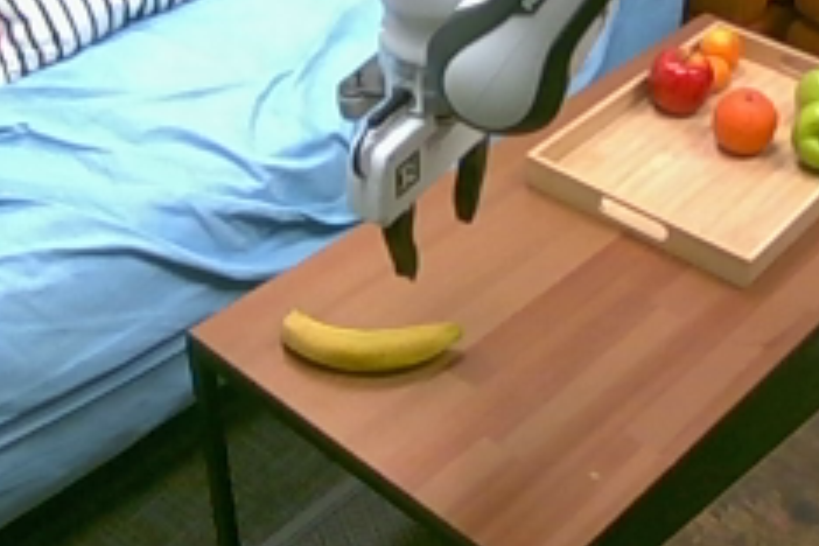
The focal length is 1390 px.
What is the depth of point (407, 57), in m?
1.051
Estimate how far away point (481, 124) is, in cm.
95.1
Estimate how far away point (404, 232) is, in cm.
114.2
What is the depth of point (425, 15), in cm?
102.2
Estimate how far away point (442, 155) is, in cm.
113.0
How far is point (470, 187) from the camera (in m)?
1.216
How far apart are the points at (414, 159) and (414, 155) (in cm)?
0.3
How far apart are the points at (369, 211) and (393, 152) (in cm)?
5.6
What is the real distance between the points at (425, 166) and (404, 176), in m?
0.030
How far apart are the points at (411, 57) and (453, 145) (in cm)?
11.5
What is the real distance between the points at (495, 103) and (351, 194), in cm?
19.8
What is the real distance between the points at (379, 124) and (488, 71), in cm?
15.4
